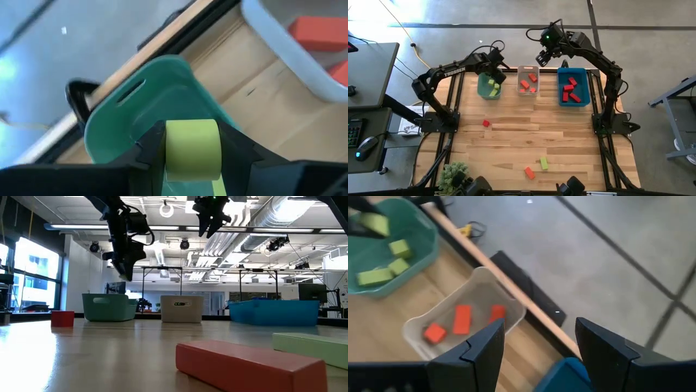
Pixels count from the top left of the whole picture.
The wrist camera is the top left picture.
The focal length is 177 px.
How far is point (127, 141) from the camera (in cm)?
25.3
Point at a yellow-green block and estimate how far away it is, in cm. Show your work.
Location: (192, 149)
Edges: (192, 120), (194, 181)
Span in the image = √((194 - 192)² + (181 - 120)²) = 61 px
Real span ≈ 3.0 cm
Depth = focal length × real span / span in the image = 177 × 3.0 / 61 = 8.7 cm
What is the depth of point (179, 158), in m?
0.08
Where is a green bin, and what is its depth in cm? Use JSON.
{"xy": [119, 114], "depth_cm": 22.9}
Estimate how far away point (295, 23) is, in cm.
20.8
